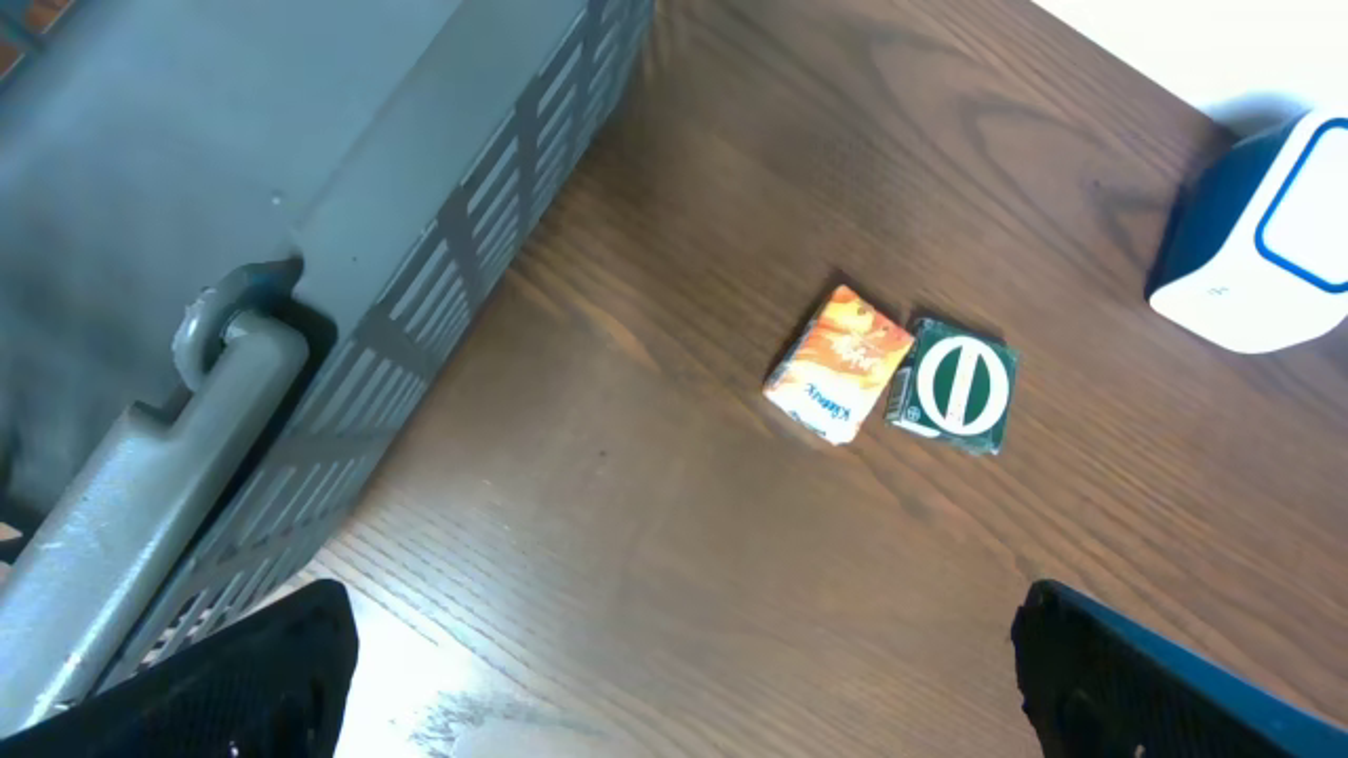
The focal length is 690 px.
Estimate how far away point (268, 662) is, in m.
0.080
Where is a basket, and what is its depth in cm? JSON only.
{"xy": [316, 211], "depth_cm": 16.8}
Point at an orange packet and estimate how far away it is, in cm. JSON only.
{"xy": [837, 363], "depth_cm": 37.1}
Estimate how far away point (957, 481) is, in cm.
40.7
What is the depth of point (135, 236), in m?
0.346
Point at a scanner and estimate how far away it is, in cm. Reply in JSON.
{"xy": [1264, 232], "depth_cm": 38.5}
